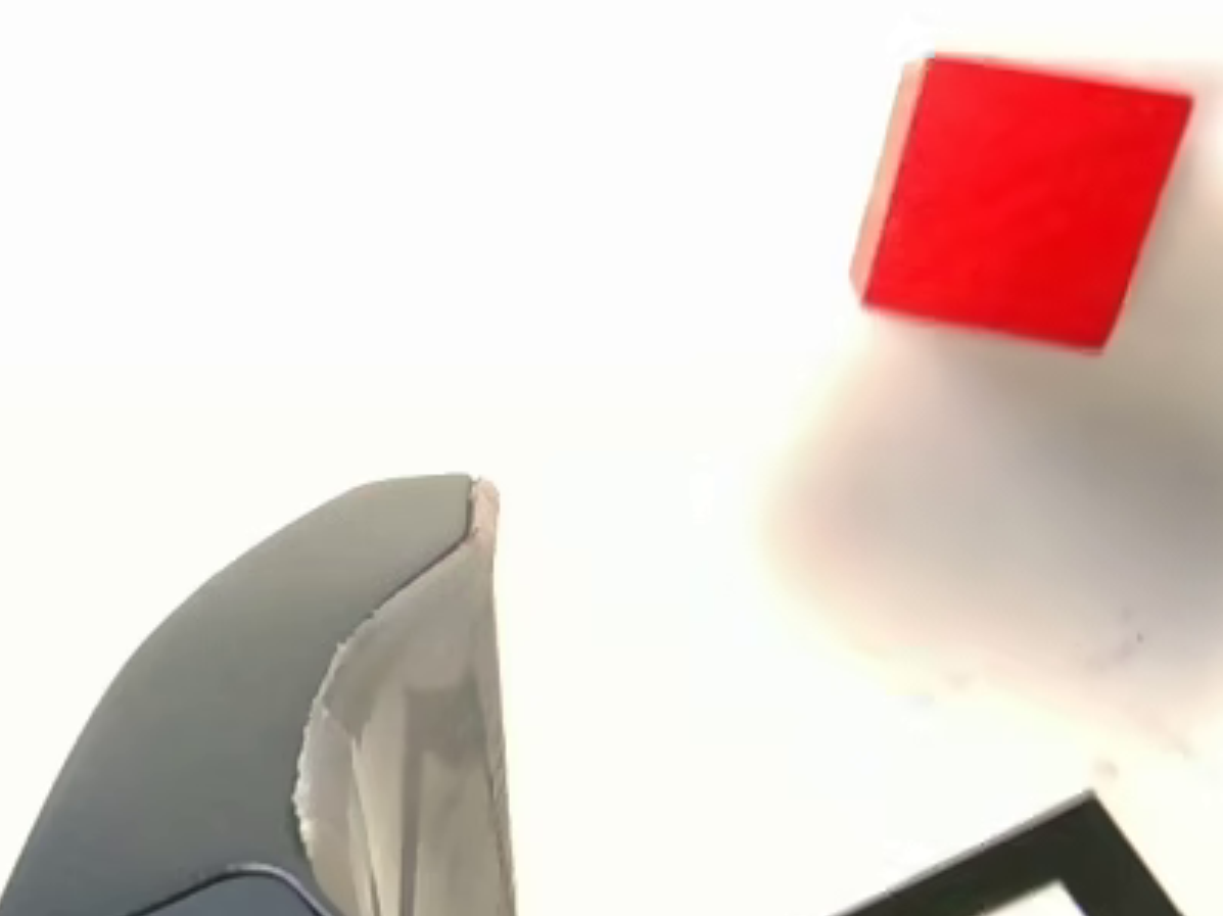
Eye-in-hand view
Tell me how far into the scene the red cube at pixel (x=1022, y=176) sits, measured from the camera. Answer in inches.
7.3 in.

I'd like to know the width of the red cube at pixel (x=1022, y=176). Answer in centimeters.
4.1 cm.

